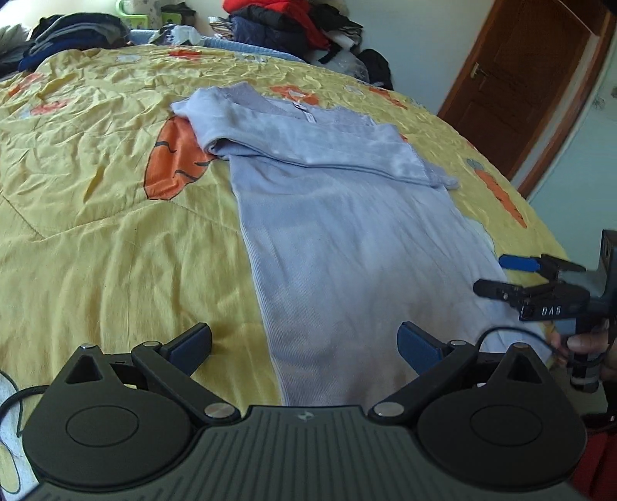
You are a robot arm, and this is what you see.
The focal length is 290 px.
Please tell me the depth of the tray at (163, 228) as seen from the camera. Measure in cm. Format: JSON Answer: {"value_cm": null}
